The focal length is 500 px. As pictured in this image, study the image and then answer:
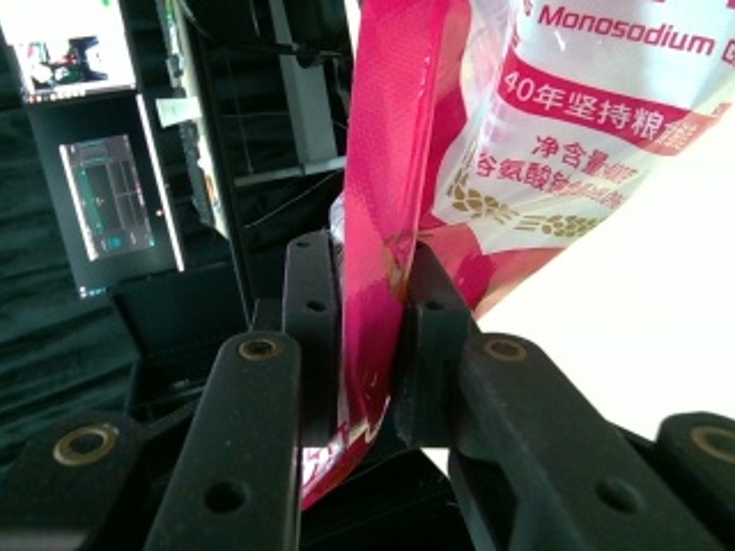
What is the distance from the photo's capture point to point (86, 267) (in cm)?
153.3

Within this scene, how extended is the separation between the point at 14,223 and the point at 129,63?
781mm

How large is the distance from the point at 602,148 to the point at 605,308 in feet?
0.626

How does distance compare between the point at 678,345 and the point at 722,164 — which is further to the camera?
the point at 678,345

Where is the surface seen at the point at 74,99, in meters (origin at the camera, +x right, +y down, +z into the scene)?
(-0.885, -0.531, 1.427)

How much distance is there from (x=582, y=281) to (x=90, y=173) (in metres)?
1.550

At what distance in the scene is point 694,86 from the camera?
152 millimetres

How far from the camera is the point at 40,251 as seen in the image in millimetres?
1766

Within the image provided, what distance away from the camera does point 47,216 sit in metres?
1.753

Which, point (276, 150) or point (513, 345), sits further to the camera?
point (276, 150)

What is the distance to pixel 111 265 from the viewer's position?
155.4cm

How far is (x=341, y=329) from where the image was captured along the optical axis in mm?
87

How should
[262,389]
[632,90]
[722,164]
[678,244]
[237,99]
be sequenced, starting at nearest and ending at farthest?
[262,389] < [632,90] < [722,164] < [678,244] < [237,99]

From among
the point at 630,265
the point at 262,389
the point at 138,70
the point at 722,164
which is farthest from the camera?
the point at 138,70

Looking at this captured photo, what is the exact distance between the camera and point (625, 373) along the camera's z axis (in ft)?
1.045

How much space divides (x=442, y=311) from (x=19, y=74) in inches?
69.77

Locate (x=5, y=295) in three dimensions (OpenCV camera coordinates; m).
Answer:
(-1.363, 0.074, 1.756)

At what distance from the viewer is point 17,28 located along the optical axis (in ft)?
4.467

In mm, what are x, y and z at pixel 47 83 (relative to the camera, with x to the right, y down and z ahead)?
(-961, -576, 1408)

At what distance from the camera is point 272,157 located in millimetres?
1842

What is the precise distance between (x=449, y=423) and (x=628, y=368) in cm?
27.4

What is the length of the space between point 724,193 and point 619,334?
105mm

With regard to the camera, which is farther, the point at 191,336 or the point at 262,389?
the point at 191,336
